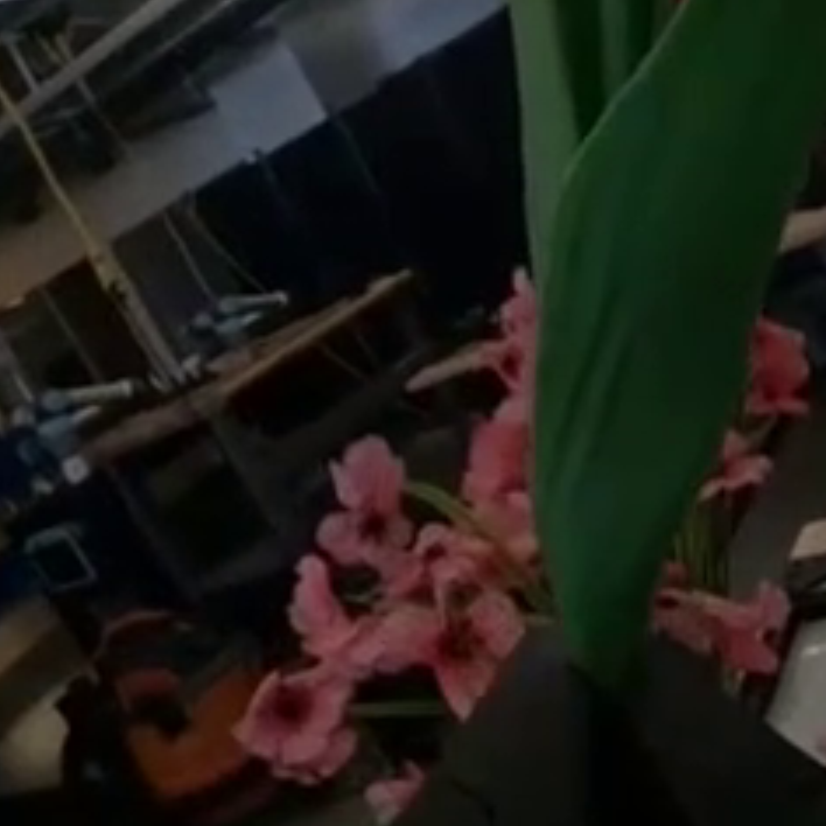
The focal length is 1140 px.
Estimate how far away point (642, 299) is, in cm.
8.8
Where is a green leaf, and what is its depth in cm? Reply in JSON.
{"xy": [684, 176], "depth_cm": 8.5}
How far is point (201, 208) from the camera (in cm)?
491.8
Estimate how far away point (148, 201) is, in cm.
498.2
